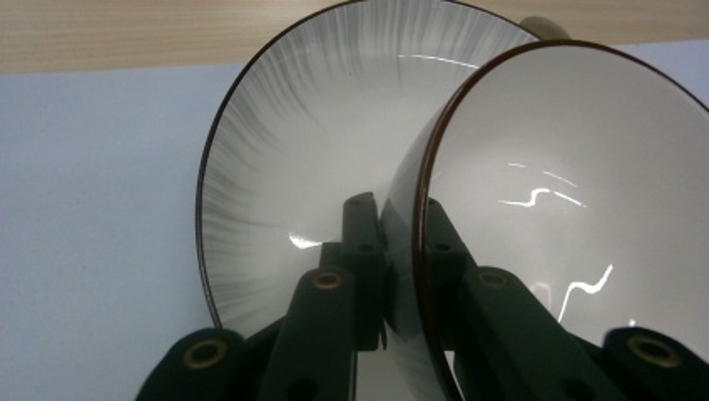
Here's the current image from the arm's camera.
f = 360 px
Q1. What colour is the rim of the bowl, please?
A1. Brown

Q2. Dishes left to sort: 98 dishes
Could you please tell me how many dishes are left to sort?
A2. 98 dishes

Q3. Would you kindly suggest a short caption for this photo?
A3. Gripper at a bowl's edge

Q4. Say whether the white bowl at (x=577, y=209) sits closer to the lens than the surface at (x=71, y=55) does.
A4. Yes.

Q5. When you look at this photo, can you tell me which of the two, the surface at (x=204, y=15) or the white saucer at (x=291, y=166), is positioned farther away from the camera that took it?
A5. surface at (x=204, y=15)

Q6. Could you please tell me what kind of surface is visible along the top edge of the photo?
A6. Light wood-grain surface

